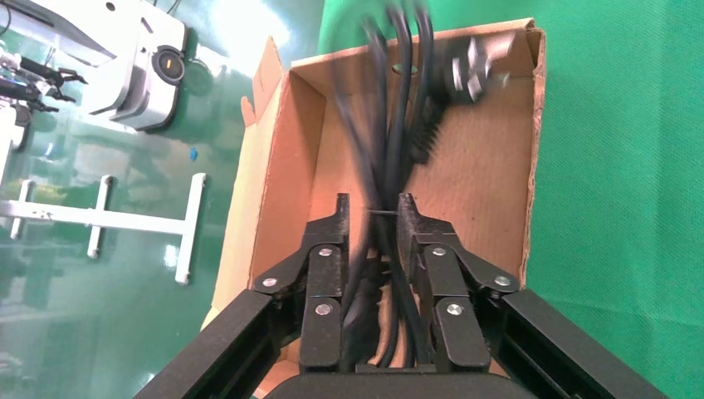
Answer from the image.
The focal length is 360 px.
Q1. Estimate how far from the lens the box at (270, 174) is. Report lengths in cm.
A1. 28.8 centimetres or so.

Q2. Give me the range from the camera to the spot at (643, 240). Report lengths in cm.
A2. Its depth is about 19.4 centimetres.

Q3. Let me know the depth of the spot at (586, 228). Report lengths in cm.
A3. About 20.9 centimetres from the camera.

